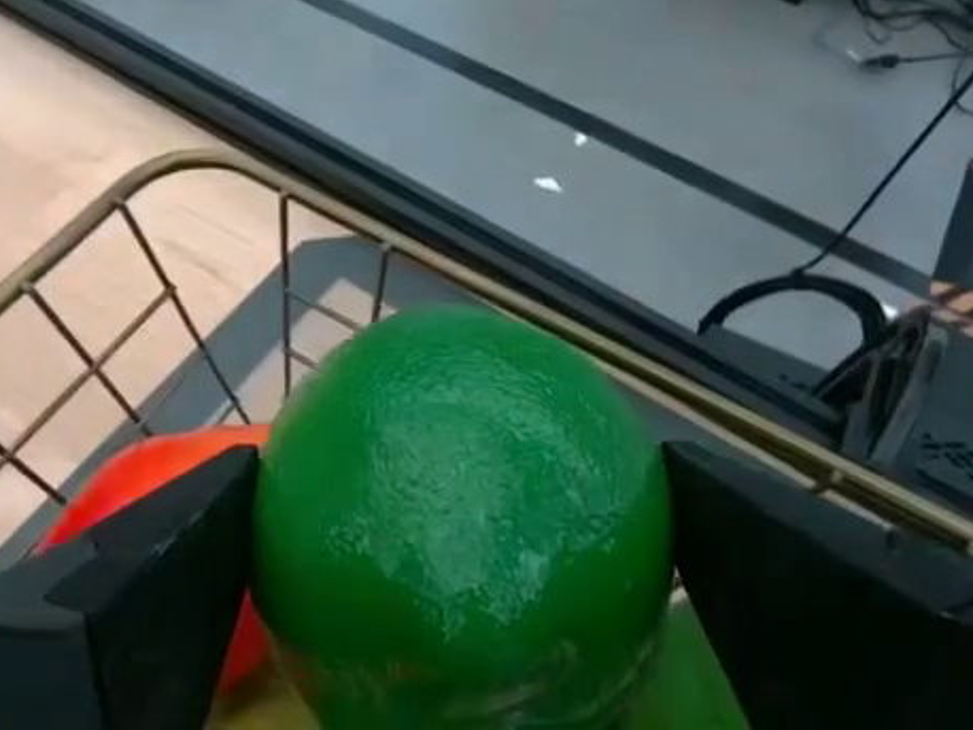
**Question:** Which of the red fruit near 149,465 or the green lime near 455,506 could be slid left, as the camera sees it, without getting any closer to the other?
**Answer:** the red fruit

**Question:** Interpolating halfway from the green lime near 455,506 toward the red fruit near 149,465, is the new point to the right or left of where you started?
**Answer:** left

